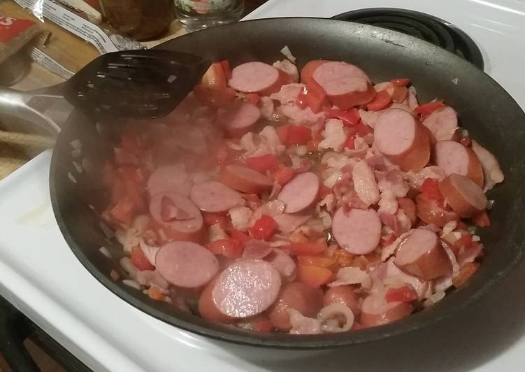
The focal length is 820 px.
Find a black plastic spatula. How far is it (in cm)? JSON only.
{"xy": [135, 83], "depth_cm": 54.6}
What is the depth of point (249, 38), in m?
0.631
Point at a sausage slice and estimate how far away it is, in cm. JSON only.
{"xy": [246, 288], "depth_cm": 49.2}
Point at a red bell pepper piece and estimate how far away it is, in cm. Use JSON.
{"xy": [401, 294], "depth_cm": 48.4}
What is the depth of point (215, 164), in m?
0.591
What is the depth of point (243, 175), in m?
0.563
